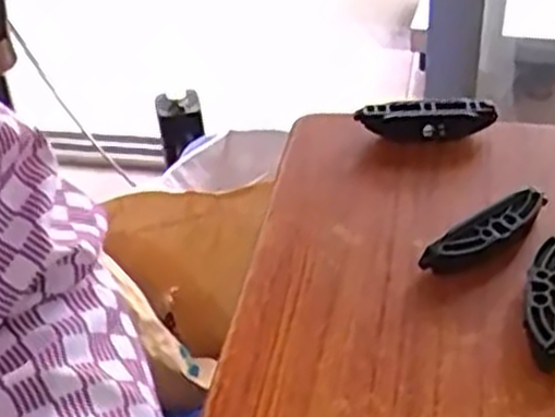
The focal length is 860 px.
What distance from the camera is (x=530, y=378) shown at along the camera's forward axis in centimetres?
37.1

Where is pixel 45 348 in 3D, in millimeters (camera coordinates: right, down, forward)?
(-76, 46, 287)

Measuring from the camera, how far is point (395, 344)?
39.5 centimetres

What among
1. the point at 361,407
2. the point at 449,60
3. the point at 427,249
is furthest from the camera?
the point at 449,60

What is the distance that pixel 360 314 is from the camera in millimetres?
408

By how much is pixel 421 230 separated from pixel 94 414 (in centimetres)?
21.8

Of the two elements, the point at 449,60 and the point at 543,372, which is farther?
the point at 449,60

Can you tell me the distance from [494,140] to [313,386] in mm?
209

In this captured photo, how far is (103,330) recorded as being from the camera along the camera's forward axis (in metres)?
0.301

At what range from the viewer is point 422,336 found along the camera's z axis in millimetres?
396

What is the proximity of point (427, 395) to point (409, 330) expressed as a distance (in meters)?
0.038

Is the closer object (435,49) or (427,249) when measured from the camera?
(427,249)

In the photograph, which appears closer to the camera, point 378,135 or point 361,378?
point 361,378

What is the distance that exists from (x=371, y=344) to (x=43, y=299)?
15.9 centimetres

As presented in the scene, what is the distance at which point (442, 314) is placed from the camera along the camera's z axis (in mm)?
401

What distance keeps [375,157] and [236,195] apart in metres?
0.286

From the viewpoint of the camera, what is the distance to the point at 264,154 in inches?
36.39

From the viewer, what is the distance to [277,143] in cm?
90.1

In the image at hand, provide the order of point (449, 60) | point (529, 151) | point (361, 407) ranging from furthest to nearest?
point (449, 60), point (529, 151), point (361, 407)

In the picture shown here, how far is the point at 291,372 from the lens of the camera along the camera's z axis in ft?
1.264

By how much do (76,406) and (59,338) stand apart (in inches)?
0.97

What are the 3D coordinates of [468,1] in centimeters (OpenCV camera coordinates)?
(26.9, -29.1, 119.8)

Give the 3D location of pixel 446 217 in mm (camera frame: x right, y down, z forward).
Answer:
(89, 5, 447)
